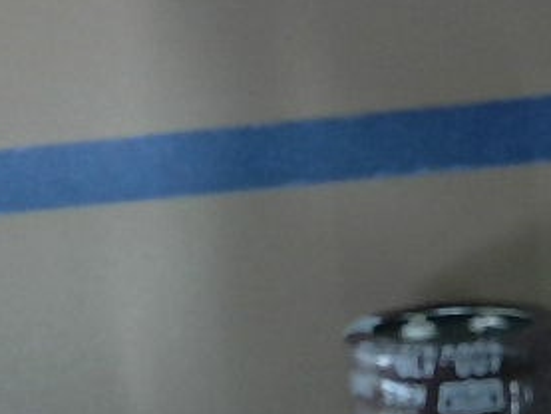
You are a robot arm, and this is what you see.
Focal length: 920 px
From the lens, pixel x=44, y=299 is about 0.149 metres away.
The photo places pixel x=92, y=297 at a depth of 0.148 metres.
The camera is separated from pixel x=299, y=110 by 0.140 metres.
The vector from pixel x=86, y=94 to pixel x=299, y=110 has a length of 0.033 metres.
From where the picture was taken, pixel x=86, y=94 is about 0.145 metres away.
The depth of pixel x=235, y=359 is 0.145 metres.
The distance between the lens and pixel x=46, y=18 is 0.144 metres.
